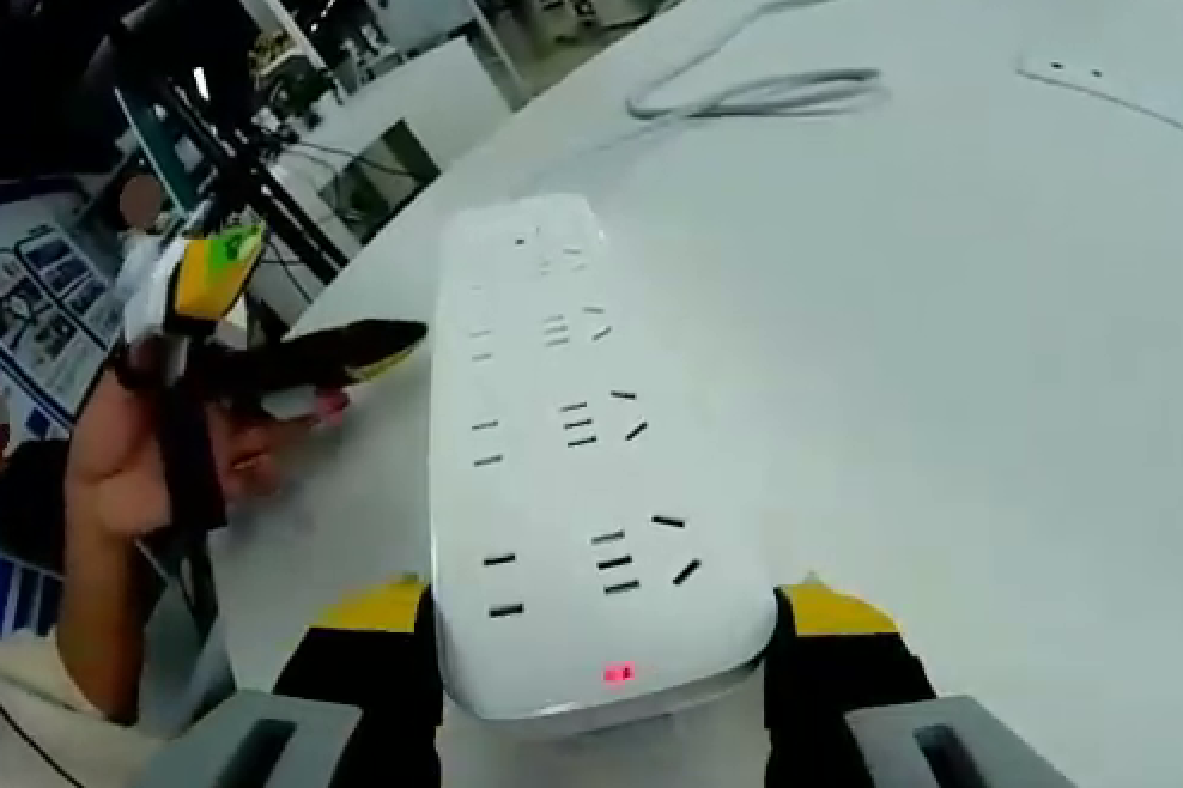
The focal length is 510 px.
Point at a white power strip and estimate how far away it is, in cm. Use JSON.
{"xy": [559, 463], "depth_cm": 11.7}
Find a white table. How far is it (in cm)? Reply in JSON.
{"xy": [990, 403], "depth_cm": 12.3}
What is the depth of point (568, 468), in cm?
11.6
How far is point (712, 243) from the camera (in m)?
0.22
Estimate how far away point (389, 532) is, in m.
0.19
